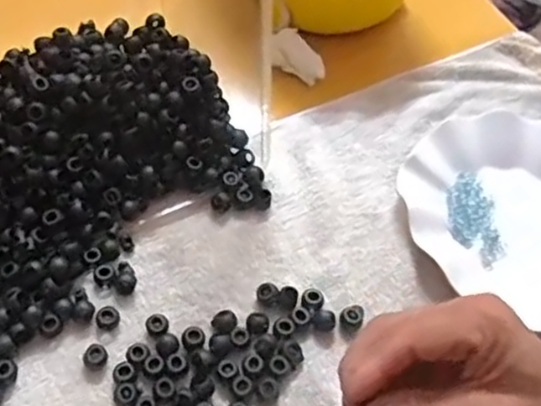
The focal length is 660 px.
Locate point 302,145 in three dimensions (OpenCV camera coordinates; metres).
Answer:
(0.024, -0.047, 0.539)

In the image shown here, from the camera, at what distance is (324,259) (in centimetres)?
48.7

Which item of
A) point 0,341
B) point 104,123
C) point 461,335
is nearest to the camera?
point 461,335

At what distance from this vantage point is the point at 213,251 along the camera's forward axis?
0.481m

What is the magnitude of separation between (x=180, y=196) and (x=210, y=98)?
7.6 centimetres

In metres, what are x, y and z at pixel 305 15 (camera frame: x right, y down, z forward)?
(0.030, -0.166, 0.583)

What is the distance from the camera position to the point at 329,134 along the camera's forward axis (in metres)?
0.549

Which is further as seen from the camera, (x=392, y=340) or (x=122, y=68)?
(x=122, y=68)

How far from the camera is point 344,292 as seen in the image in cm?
47.4

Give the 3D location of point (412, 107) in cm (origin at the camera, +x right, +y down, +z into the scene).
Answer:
(11.8, -8.2, 57.2)

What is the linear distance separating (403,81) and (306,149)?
0.425 ft

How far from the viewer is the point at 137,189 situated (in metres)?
0.472

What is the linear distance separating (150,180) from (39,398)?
0.165 meters

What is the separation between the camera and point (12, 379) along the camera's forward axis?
0.408 metres

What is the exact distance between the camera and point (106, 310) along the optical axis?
0.435 m

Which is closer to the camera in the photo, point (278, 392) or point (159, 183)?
point (278, 392)

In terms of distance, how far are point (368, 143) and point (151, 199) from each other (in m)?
0.190

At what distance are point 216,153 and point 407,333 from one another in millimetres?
217

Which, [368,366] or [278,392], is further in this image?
[278,392]

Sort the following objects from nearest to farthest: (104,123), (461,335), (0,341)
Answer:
(461,335) → (0,341) → (104,123)

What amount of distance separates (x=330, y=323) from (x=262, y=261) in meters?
0.067

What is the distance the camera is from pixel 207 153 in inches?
19.39

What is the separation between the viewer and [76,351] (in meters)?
0.425
